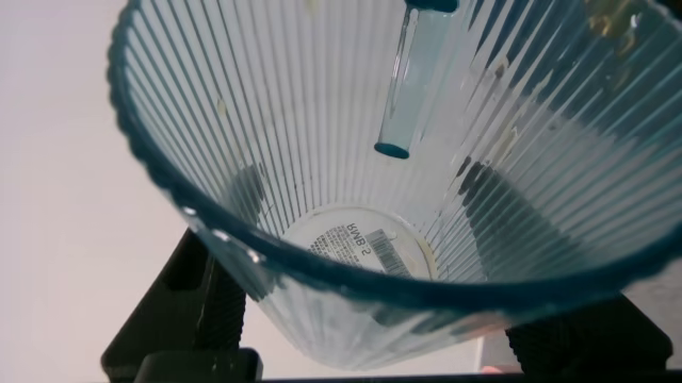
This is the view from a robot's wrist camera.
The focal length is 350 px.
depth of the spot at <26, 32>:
0.360 metres
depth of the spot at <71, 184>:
0.342 metres
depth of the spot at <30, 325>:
0.323 metres
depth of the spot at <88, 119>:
0.351 metres
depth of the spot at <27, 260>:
0.331 metres
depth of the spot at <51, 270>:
0.330 metres
